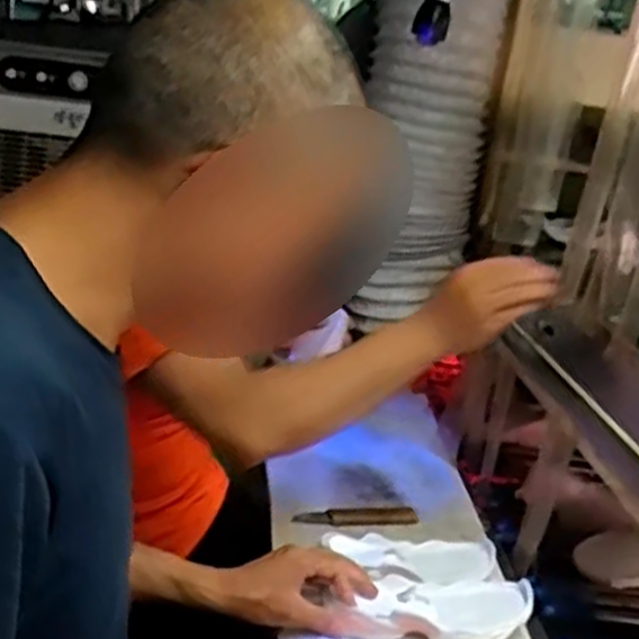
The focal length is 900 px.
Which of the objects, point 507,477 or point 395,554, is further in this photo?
point 507,477

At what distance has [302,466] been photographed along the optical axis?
1263 millimetres

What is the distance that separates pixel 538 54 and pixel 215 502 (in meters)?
0.791

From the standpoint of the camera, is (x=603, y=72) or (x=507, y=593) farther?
(x=603, y=72)

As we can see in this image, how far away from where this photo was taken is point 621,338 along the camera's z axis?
97.1cm

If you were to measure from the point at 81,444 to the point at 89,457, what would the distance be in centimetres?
1.4

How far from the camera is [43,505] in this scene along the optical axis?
47.8cm

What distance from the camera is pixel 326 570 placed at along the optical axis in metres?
0.903

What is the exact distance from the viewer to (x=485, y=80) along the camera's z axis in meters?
1.465

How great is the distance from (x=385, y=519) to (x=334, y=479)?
110 mm

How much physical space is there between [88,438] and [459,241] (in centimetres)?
111.3

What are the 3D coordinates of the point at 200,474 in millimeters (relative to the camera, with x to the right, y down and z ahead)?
(-167, 218, 1260)

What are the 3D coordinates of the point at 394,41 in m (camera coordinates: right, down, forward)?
(0.116, -0.433, 1.415)

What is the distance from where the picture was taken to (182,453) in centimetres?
123.5

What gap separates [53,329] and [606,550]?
2.941ft

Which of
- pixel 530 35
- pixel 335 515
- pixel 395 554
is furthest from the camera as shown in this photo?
pixel 530 35

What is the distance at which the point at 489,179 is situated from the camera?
4.913 ft

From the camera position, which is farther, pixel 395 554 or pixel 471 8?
pixel 471 8

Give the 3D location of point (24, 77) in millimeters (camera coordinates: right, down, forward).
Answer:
(-606, -498, 1828)

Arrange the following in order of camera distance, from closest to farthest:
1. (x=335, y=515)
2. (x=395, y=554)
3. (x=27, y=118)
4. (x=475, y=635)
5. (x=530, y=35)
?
1. (x=475, y=635)
2. (x=395, y=554)
3. (x=335, y=515)
4. (x=530, y=35)
5. (x=27, y=118)

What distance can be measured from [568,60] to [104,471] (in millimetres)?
965

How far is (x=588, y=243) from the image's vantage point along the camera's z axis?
3.487 feet

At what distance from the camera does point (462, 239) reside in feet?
5.103
